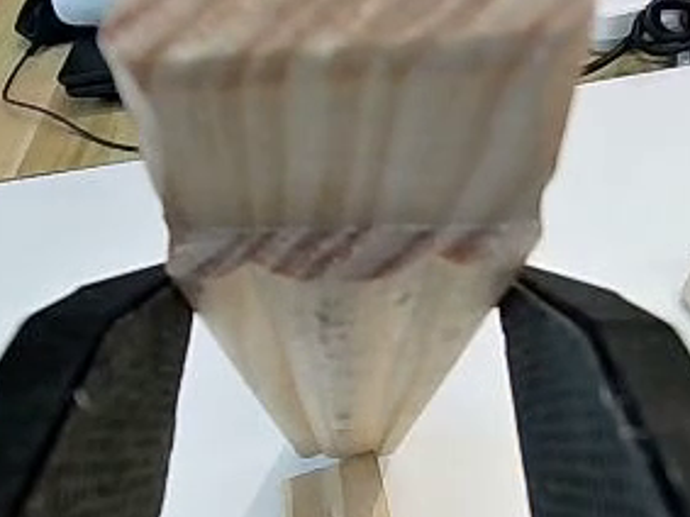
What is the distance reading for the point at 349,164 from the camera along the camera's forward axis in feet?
0.234

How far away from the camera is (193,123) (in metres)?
0.069

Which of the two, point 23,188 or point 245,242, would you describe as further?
point 23,188

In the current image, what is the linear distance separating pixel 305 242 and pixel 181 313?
0.024 m

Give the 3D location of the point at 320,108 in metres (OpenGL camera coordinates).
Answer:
(-0.002, 0.014, -0.067)

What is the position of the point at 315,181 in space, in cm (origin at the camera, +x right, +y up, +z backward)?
(-0.3, 0.8, -7.3)

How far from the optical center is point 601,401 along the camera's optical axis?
2.58 inches

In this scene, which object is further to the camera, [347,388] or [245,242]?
[347,388]

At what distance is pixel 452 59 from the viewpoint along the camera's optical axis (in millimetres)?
63

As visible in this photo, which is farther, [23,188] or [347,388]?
[23,188]

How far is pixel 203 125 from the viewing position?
0.069 m

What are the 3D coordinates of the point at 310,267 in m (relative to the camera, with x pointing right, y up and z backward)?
(-0.004, -0.001, -0.080)

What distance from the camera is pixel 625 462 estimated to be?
0.061 m

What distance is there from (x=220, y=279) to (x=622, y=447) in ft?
0.149

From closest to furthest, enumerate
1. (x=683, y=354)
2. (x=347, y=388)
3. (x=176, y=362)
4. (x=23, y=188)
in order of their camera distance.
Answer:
(x=683, y=354), (x=176, y=362), (x=347, y=388), (x=23, y=188)

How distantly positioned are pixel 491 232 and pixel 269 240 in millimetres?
24

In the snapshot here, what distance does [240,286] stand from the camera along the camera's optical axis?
8.6 cm

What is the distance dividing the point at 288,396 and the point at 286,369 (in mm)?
22

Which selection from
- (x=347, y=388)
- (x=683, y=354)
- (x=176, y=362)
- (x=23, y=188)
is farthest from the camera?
(x=23, y=188)

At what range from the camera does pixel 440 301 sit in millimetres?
90

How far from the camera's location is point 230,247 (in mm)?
79

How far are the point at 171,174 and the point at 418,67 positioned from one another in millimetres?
27
